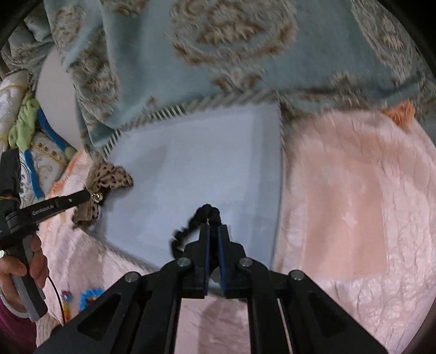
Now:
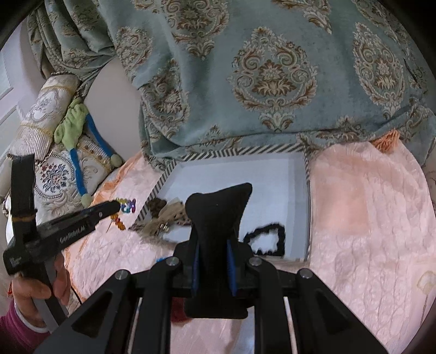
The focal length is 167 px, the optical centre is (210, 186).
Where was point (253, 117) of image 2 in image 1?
[199, 78]
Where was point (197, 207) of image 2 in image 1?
moved
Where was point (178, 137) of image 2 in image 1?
[114, 119]
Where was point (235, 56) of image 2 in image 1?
[174, 3]
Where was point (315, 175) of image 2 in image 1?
[300, 161]
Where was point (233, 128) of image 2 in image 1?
[173, 96]
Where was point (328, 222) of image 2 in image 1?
[324, 256]
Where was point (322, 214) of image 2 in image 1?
[314, 239]
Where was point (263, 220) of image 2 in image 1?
hidden
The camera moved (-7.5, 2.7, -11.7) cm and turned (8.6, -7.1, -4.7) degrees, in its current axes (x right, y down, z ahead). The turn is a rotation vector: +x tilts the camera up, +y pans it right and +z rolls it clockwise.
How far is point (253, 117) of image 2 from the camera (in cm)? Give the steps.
In image 1: (199, 78)
Lens distortion: too large to triangulate
Depth ≈ 35.8 cm
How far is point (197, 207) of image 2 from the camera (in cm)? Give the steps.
In image 1: it moved, so can't triangulate
Depth ≈ 11.3 cm
